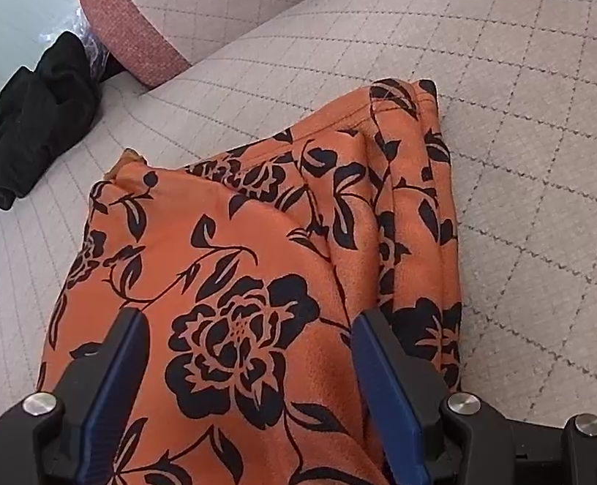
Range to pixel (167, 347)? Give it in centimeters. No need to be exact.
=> 19
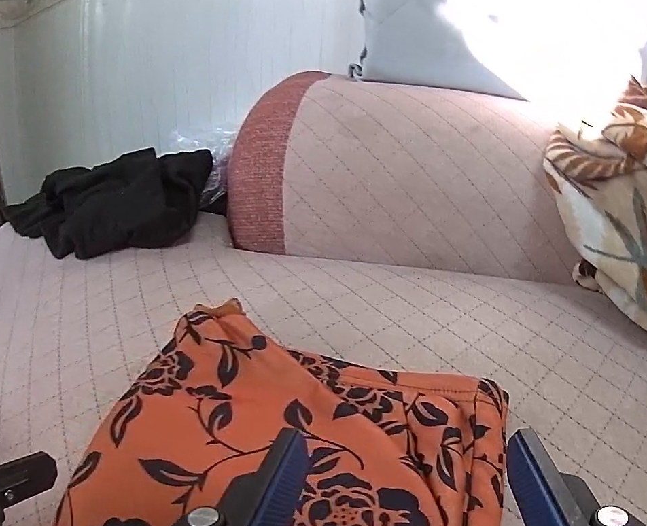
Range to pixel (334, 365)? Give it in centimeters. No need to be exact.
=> 29
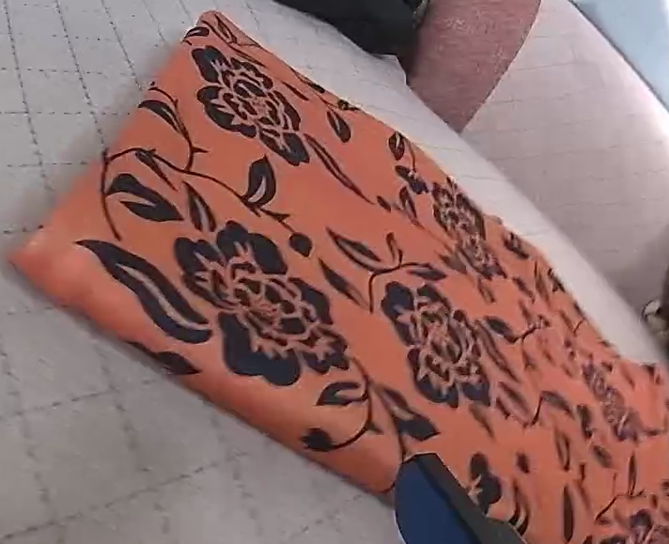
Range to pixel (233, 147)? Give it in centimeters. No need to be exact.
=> 24
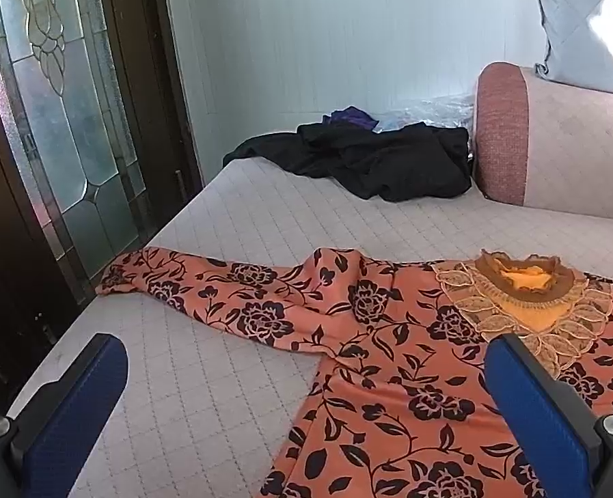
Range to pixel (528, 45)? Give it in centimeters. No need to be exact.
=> 77
